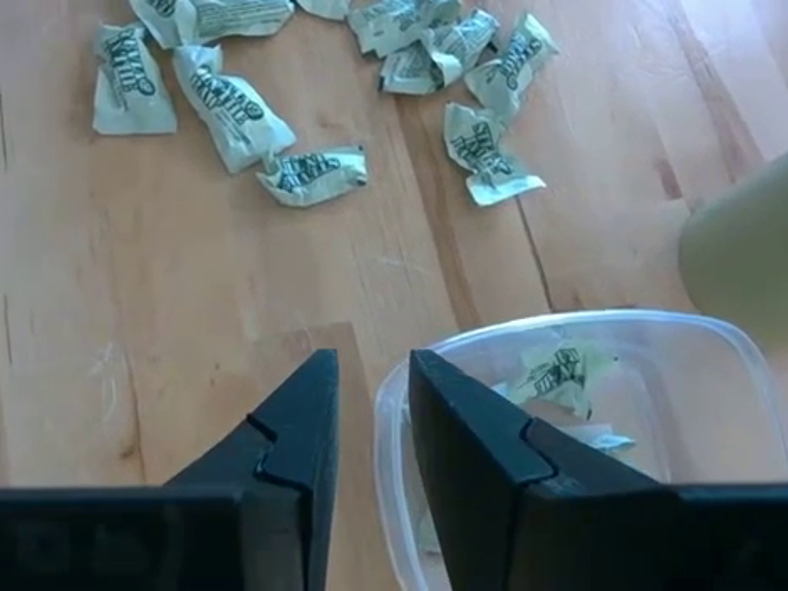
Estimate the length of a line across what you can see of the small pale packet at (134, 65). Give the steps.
Physical span ≈ 4.6 cm
Opposite edges: (134, 24), (134, 133)
Apparent span = 133 - 24 = 109 px
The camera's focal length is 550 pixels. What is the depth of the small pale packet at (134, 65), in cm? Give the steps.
Depth = focal length · physical span / apparent span = 550 · 4.6 / 109 = 23.2 cm
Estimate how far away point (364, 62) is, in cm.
25.2
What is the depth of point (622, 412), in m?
0.230
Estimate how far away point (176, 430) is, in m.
0.203
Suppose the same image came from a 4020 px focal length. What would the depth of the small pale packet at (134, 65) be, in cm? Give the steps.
Depth = focal length · physical span / apparent span = 4020 · 4.6 / 109 = 169.7 cm
